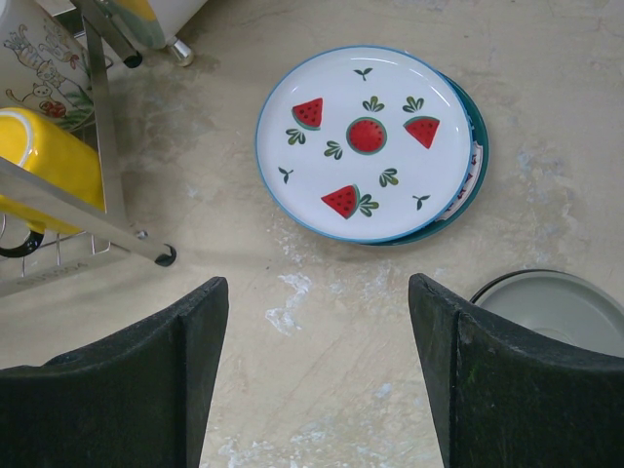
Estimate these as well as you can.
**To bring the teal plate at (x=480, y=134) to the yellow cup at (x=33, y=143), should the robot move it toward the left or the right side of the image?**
Left.

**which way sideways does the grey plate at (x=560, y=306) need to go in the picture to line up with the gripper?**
Left.

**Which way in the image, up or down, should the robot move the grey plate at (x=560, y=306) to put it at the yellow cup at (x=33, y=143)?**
Up.

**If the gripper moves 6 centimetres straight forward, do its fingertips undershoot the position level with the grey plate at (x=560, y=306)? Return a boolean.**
True

